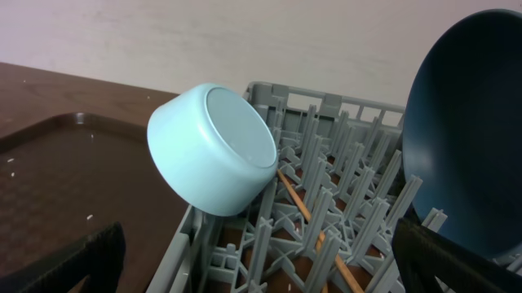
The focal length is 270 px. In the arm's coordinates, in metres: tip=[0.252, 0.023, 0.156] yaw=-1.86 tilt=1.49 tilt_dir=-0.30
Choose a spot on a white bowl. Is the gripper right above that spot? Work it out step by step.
White bowl: at (209, 137)
Where the gripper would land: below the picture
Gap right in the picture ≈ -0.034 m
Gap up in the picture ≈ 0.095 m
Picture right, in the arm's axes = (cos(yaw), sin(yaw)) = (cos(-1.86), sin(-1.86)) = (-0.285, -0.958)
Picture up, in the arm's axes = (-sin(yaw), cos(yaw)) = (0.958, -0.285)
Move = gap right * picture right + gap up * picture up = -0.034 * (-0.285, -0.958) + 0.095 * (0.958, -0.285) = (0.101, 0.005) m
Target = tip + move = (0.252, 0.023) + (0.101, 0.005) = (0.353, 0.028) m
Length of the move = sqrt(0.101^2 + 0.005^2) = 0.101 m
Lined up (within 0.02 m)? 0.101 >= 0.02, so no
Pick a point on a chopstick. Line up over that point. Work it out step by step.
Chopstick: at (351, 280)
Where the gripper would land: below the picture
Gap right in the picture ≈ 0.097 m
Gap up in the picture ≈ 0.079 m
Picture right, in the arm's axes = (cos(yaw), sin(yaw)) = (cos(-1.86), sin(-1.86)) = (-0.285, -0.958)
Picture up, in the arm's axes = (-sin(yaw), cos(yaw)) = (0.958, -0.285)
Move = gap right * picture right + gap up * picture up = 0.097 * (-0.285, -0.958) + 0.079 * (0.958, -0.285) = (0.048, -0.115) m
Target = tip + move = (0.252, 0.023) + (0.048, -0.115) = (0.300, -0.092) m
Length of the move = sqrt(0.048^2 + (-0.115)^2) = 0.125 m
Lined up before the move (within 0.02 m)? 0.125 >= 0.02, so no
